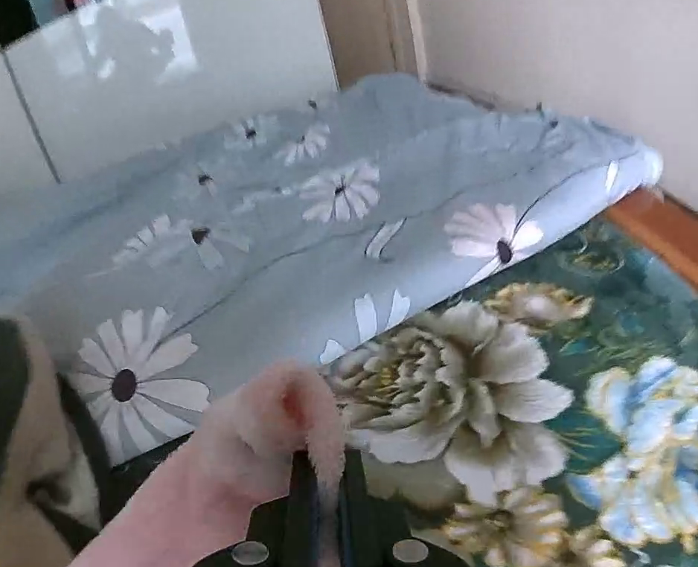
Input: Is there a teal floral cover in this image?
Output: yes
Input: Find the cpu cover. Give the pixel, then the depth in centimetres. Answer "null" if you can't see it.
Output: null
